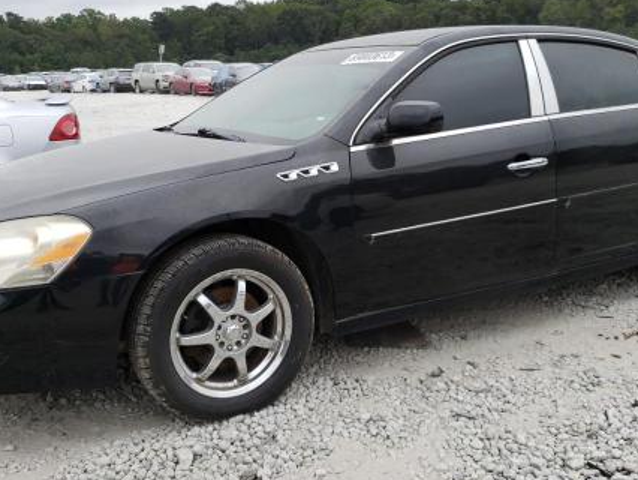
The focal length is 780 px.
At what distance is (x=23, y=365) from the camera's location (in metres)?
2.79

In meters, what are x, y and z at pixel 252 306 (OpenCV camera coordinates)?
(-0.27, 0.27, 3.16)

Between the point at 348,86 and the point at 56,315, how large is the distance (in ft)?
5.46

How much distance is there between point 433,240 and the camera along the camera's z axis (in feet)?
11.3

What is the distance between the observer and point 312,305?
3201 mm

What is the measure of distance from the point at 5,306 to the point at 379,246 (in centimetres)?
148

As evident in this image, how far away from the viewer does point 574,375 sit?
11.3 ft

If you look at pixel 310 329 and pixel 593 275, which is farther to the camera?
pixel 593 275

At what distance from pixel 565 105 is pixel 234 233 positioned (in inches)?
72.7

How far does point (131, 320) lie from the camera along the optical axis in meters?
2.92

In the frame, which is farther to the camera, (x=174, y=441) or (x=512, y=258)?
(x=512, y=258)

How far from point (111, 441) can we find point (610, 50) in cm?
323

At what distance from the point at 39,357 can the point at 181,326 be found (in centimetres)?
52

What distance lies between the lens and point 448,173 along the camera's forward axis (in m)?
3.44

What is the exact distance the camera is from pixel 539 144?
3.70 m

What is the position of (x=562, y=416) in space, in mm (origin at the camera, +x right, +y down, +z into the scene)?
(959, 693, 3071)

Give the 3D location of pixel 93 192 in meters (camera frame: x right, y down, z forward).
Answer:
(-0.84, -0.18, 2.95)

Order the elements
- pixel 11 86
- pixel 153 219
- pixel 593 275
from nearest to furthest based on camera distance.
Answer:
pixel 153 219, pixel 593 275, pixel 11 86

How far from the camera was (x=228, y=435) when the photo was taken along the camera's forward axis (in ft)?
9.77

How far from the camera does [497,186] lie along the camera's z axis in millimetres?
3572

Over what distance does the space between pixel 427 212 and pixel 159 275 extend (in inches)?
47.0

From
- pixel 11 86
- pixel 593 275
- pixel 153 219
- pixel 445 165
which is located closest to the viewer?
pixel 153 219

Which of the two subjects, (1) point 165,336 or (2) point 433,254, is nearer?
(1) point 165,336
